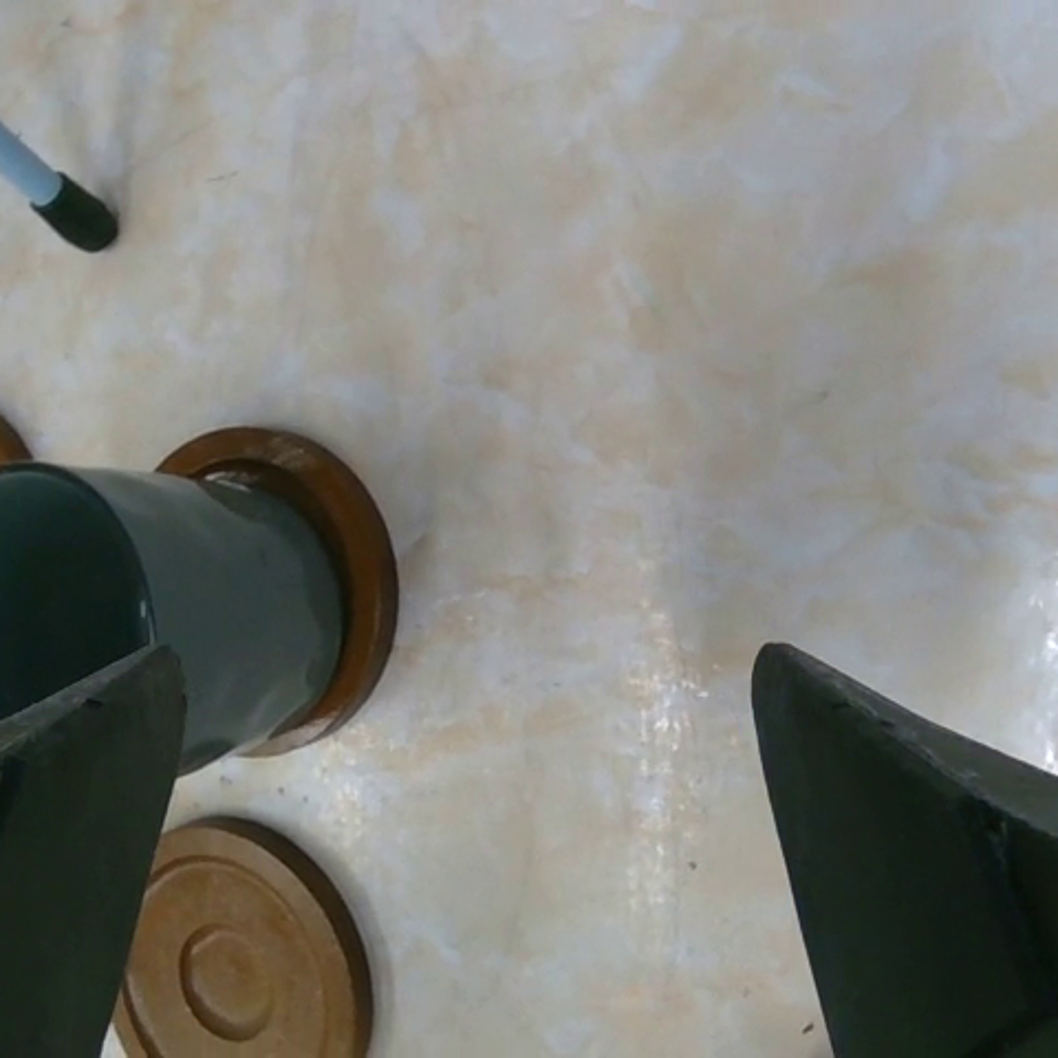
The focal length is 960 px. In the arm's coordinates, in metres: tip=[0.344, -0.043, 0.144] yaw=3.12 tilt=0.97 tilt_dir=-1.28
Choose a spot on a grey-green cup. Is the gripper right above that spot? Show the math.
Grey-green cup: pixel (234, 585)
Going straight down, the gripper lands at: (665, 622)
Offset right in the image ≈ -0.097 m
Offset up in the image ≈ 0.011 m
Image right, in the arm's axes = (cos(yaw), sin(yaw)) = (cos(3.12), sin(3.12)) = (-1.000, 0.022)
Image up, in the arm's axes = (-sin(yaw), cos(yaw)) = (-0.022, -1.000)
Move = offset right * image right + offset up * image up = -0.097 * (-1.000, 0.022) + 0.011 * (-0.022, -1.000) = (0.097, -0.013) m
New position = tip + move = (0.344, -0.043) + (0.097, -0.013) = (0.441, -0.056) m
Distance to move = sqrt(0.097^2 + (-0.013)^2) = 0.098 m
Lined up (within 0.02 m)? 0.098 >= 0.02, so no
